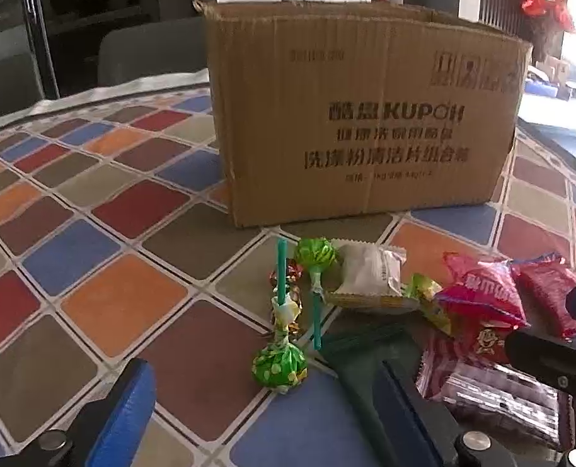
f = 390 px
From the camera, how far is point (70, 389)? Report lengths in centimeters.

17.4

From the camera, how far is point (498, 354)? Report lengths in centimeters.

18.1

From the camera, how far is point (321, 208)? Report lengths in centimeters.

28.3

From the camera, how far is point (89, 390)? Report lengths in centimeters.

17.5

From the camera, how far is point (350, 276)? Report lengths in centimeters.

21.0

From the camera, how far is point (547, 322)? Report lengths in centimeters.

20.8

